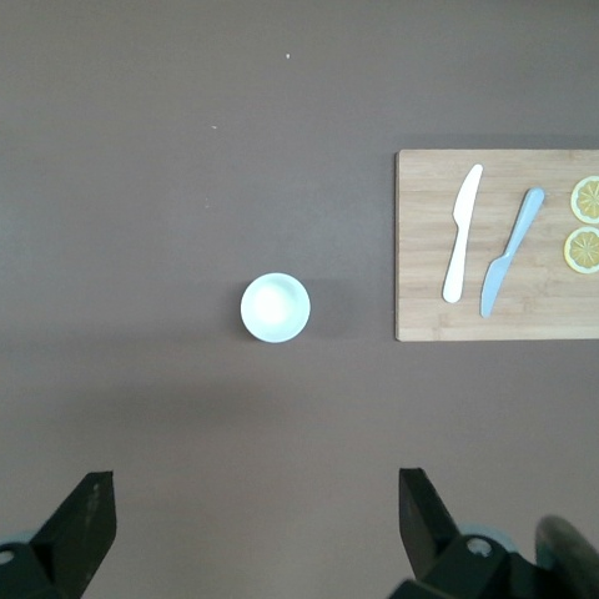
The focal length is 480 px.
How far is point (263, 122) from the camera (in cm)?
60.0
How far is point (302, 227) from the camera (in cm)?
61.0
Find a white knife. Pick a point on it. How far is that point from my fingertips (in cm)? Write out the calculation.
Where the fingertips would meet: pixel (256, 477), depth ~ 16.4 cm
White knife: pixel (464, 205), depth ~ 59.4 cm
Ahead = object depth - fingertip depth = 59.4 - 16.4 = 43.0 cm
Right of the fingertips ~ 22.8 cm
Down from the fingertips ~ -17.9 cm
Straight-line distance = sqrt(ahead**2 + right**2 + down**2) = sqrt(43.0**2 + 22.8**2 + (-17.9)**2) = 51.9 cm
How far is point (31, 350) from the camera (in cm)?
61.1
